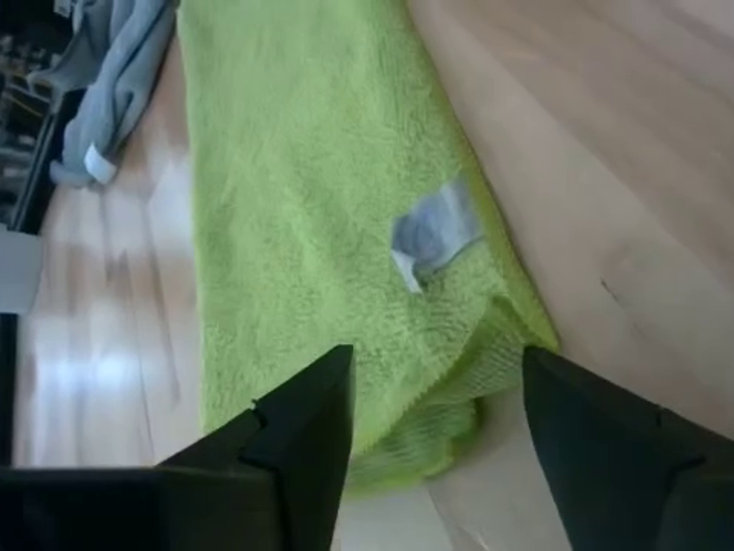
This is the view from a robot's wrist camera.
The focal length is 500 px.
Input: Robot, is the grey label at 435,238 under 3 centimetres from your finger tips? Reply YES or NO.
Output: NO
